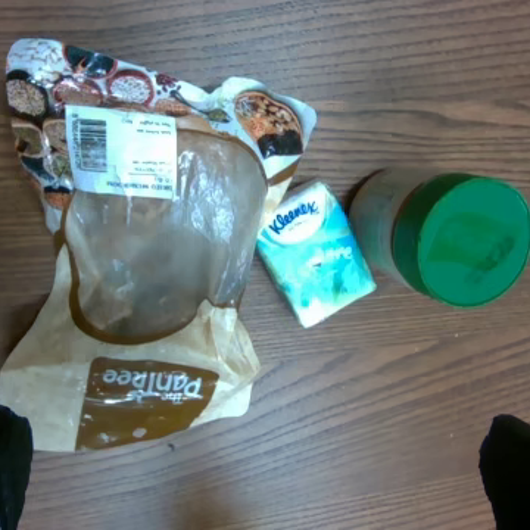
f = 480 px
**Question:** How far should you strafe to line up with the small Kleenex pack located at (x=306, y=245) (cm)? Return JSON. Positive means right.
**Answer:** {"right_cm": 3.1}

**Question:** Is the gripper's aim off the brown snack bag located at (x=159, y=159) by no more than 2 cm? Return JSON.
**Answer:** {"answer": false}

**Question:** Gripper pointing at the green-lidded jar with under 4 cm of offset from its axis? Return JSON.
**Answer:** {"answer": false}

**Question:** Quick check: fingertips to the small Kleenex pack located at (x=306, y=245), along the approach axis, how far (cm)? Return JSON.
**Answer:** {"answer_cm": 18.1}

